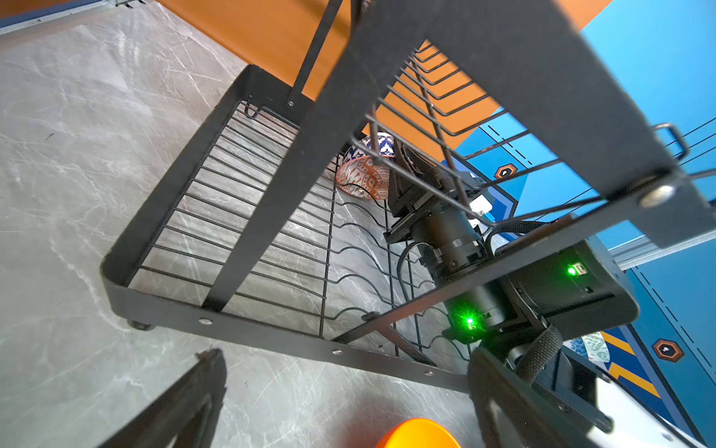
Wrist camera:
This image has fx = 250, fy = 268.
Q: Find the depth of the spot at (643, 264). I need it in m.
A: The depth is 0.67 m.
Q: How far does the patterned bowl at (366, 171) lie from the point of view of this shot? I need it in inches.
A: Maybe 14 in.
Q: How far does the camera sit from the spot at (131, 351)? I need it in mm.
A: Around 174 mm.
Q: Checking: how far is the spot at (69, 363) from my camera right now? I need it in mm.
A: Around 156 mm.
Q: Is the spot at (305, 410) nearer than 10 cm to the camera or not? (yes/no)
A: no
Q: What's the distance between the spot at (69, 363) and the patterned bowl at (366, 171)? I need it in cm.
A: Approximately 33 cm.
